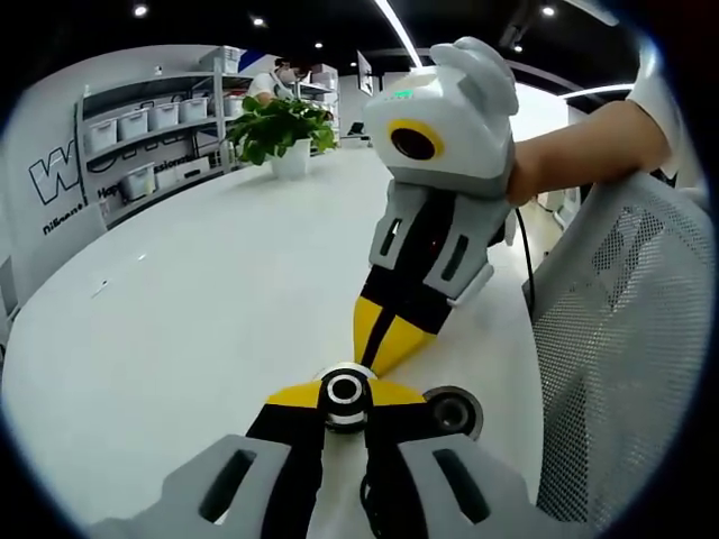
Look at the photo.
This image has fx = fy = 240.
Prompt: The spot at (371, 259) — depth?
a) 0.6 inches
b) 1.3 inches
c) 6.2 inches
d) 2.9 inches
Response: c

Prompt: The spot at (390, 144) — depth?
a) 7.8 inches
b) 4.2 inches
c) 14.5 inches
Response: b

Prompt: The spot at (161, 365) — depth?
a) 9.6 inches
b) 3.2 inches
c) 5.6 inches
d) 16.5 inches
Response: c

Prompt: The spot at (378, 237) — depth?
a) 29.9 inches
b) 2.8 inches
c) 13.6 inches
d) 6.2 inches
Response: d

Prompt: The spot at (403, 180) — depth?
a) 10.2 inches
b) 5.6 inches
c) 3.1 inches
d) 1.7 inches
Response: b

